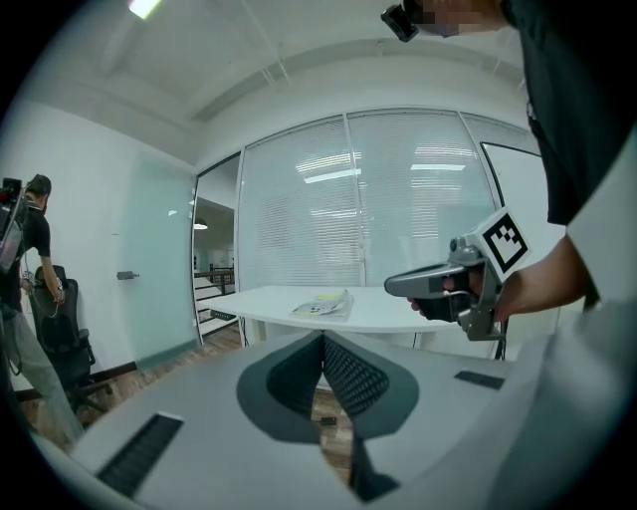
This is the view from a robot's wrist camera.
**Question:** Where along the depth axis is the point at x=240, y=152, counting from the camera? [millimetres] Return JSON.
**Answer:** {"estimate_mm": 1342}

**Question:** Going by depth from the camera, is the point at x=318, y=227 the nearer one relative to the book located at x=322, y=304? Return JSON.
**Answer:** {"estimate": false}

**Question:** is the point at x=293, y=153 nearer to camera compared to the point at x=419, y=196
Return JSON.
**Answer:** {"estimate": false}

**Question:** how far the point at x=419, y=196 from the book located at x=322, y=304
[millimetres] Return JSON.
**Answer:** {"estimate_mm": 934}

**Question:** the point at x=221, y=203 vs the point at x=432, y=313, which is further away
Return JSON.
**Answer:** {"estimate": "point at x=221, y=203"}

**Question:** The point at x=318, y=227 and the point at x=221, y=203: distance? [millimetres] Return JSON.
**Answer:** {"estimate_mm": 2069}

